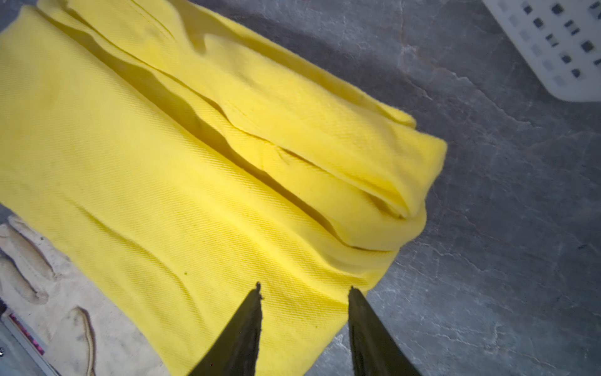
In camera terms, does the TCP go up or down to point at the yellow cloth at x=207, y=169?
up

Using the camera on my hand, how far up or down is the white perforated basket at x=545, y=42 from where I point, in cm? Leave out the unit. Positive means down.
-10.1

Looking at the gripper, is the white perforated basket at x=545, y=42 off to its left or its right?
right

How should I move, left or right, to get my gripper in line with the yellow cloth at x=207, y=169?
left

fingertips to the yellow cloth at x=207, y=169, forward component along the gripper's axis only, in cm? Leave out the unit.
7.0

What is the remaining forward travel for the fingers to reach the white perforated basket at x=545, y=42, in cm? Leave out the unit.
7.3

